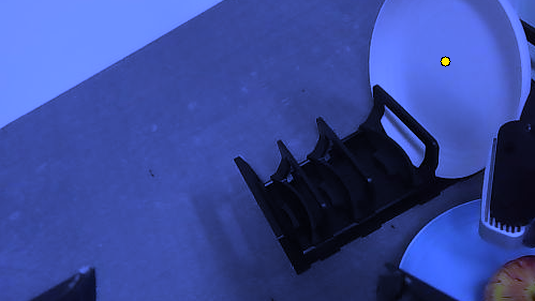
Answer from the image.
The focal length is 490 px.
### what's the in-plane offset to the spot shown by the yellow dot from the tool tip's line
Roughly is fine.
Right: 20 cm / up: 2 cm

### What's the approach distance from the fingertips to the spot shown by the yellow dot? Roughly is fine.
Approx. 38 cm

